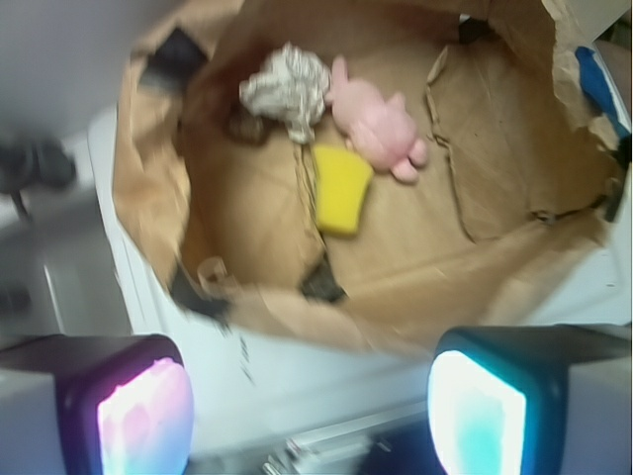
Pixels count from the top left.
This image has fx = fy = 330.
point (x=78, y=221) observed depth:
11.5 inches
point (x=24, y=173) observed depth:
9.8 inches
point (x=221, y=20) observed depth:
6.8 inches
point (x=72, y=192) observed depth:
11.3 inches
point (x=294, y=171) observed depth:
9.9 inches
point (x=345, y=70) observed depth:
9.1 inches
